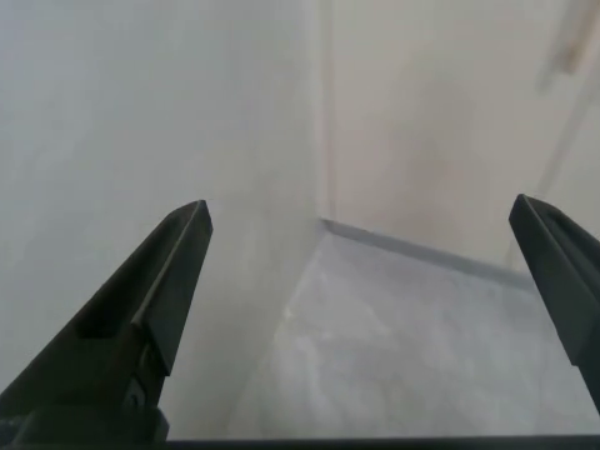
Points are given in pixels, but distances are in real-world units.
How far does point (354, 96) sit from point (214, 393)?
0.591 meters

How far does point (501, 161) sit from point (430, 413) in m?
0.508

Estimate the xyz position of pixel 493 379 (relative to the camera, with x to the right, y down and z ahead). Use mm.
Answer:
(409, 328, 817)

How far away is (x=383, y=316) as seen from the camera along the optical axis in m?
0.944

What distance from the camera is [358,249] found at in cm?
108.3

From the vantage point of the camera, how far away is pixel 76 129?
367 millimetres

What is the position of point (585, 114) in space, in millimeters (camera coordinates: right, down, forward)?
(435, -169, 580)

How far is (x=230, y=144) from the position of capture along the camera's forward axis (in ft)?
1.909

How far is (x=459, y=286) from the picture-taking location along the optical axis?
3.211 ft

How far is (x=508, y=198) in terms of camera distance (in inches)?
29.00

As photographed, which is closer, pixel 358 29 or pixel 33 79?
pixel 33 79

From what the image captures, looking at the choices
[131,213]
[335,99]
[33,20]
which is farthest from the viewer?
[335,99]

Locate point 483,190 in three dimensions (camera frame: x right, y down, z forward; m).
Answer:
(0.353, -0.066, 0.756)

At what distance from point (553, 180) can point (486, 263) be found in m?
0.265

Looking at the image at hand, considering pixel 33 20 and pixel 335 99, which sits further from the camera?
pixel 335 99

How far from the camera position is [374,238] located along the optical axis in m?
1.053

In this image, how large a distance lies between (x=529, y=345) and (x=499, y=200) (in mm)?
357

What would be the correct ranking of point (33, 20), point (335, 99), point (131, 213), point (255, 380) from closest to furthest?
1. point (33, 20)
2. point (131, 213)
3. point (335, 99)
4. point (255, 380)

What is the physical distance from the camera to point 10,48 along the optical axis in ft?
0.989

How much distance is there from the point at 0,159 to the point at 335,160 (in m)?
0.624

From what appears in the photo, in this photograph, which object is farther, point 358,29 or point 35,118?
point 358,29

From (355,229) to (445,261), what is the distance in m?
0.245

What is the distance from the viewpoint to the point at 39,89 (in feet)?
1.075
